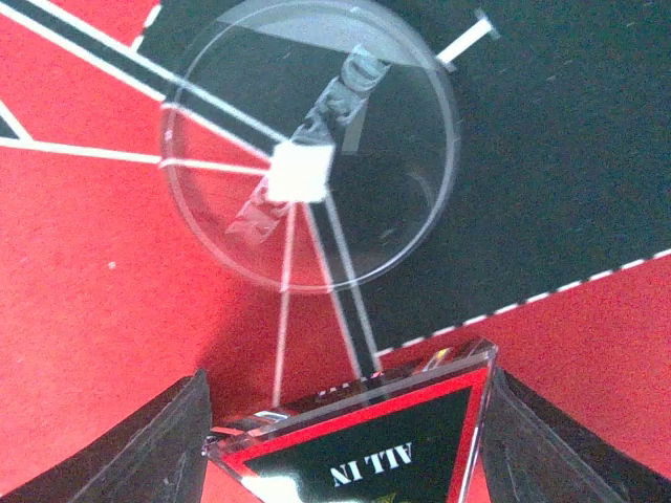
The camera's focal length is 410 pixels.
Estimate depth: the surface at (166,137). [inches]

3.5 in

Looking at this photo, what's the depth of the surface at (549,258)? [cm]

9.2 cm

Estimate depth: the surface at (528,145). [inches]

3.5 in

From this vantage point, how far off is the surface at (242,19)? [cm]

8.7 cm

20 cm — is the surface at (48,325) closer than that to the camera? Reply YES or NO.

YES

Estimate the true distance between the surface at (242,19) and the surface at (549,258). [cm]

8.5 cm

